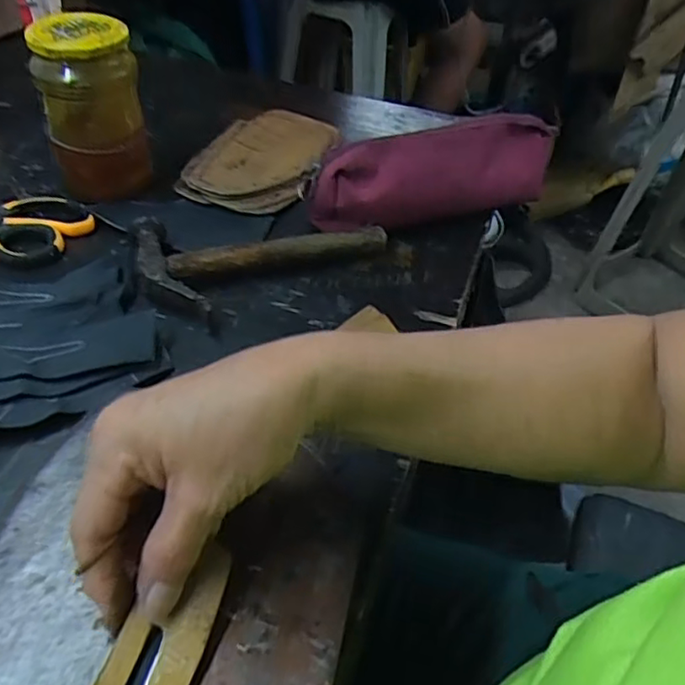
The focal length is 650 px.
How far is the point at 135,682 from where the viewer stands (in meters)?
0.26

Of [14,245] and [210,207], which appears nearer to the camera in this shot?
[14,245]

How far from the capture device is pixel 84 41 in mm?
474

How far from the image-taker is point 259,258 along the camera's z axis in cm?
47.6

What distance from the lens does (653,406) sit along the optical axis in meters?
0.32

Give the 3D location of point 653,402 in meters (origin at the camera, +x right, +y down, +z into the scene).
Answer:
(0.154, 0.030, 0.319)

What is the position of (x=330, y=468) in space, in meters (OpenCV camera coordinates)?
(-0.007, 0.070, 0.357)

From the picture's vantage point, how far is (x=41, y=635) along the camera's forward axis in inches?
10.84

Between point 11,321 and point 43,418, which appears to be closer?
point 43,418

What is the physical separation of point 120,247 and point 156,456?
0.30 metres

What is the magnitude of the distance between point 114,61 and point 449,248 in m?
0.30

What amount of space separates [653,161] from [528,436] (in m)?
1.20

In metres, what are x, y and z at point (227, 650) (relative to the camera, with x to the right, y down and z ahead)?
(-0.049, 0.131, 0.274)

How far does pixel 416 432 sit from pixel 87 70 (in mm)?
381

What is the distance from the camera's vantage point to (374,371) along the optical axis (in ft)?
0.92

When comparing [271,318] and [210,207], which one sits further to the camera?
[210,207]

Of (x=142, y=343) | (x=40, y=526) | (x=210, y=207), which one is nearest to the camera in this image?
(x=40, y=526)

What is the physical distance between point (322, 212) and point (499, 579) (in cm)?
30.7

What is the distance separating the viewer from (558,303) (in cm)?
162.5

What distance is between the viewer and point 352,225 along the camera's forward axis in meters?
0.52

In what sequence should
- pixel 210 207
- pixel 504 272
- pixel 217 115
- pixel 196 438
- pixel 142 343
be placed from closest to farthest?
pixel 196 438 < pixel 142 343 < pixel 210 207 < pixel 217 115 < pixel 504 272

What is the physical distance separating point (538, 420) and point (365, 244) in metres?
0.24

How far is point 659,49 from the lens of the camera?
1565mm
